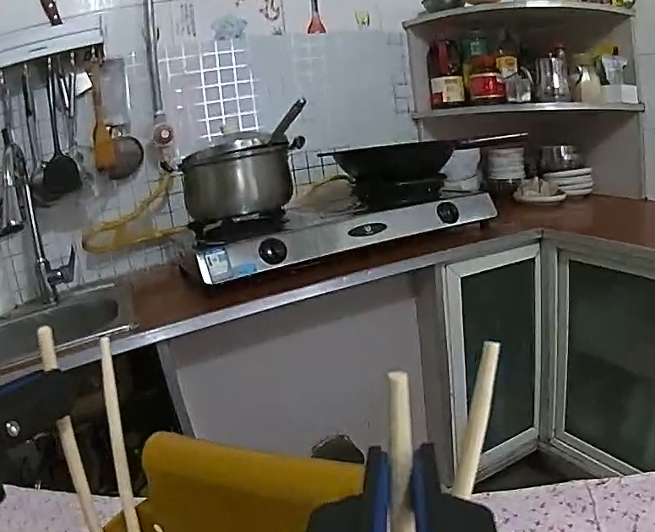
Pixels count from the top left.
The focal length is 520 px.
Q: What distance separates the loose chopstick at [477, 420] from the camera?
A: 144mm.
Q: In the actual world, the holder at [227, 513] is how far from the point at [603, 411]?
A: 1265mm.
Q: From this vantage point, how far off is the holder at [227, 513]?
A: 182mm.
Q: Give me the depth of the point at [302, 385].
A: 1068mm.
